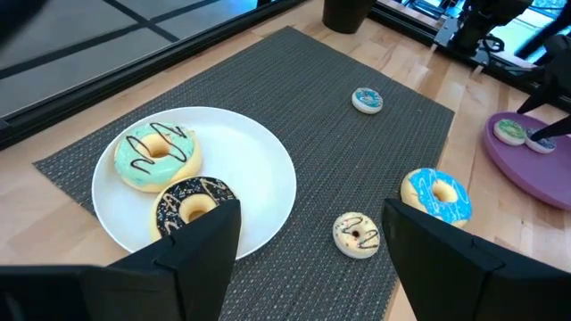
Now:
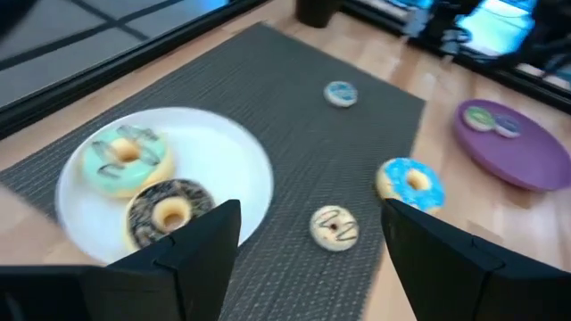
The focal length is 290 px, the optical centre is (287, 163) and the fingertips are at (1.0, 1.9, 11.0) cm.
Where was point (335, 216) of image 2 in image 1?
[358, 223]
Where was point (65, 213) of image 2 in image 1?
[97, 204]
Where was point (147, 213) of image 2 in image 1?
[174, 208]
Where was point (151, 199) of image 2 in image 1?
[178, 195]
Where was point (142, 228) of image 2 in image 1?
[168, 223]
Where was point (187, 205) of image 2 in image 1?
[212, 203]
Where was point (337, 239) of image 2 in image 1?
[359, 246]
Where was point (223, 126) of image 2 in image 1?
[249, 126]
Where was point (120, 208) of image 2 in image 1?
[149, 202]
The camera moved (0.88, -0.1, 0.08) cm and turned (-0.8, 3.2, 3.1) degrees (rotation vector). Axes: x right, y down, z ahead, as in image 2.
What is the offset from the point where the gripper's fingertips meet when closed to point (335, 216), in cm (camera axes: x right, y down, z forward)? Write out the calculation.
Match in image 1: (358, 223)
Lens distortion: small
Without the rotation = (358, 223) rotated by (0.8, -3.2, -3.1) degrees = (344, 215)
Parallax in x = 344 - 335 = 9 px, too small to triangulate
Depth by eye ≈ 29.8 cm
Right of the camera = (x - centre x) * depth / focal length = (335 - 287) * 29.8 / 290 = 4.9 cm
Down from the camera = (y - centre y) * depth / focal length = (216 - 163) * 29.8 / 290 = 5.4 cm
From the fingertips = (right, down, depth) - fingertips = (4.9, 5.4, 29.8) - (1.0, 1.9, 11.0) = (3.9, 3.5, 18.8) cm
Would the fingertips close on that exact spot? no
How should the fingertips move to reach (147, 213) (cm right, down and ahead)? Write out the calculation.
Match in image 1: (174, 208)
Lens distortion: small
Without the rotation = (174, 208) rotated by (0.8, -3.2, -3.1) degrees = (158, 211)
Parallax in x = 158 - 147 = 11 px
Pixels from centre = 158 - 287 = -129 px
Depth = (focal length * move right - pixels from centre * move ahead) / parallax = (290 * 0.88 - (-129) * 0.08) / 11 = (255.2 - (-10.32)) / 11 = 265.52 / 11 = 24.1 cm
Right of the camera = (x - centre x) * depth / focal length = (147 - 287) * 24.1 / 290 = -11.6 cm
Down from the camera = (y - centre y) * depth / focal length = (213 - 163) * 24.1 / 290 = 4.2 cm
From the fingertips = (right, down, depth) - fingertips = (-11.6, 4.2, 24.1) - (1.0, 1.9, 11.0) = (-12.6, 2.3, 13.1) cm
Would the fingertips close on that exact spot? no
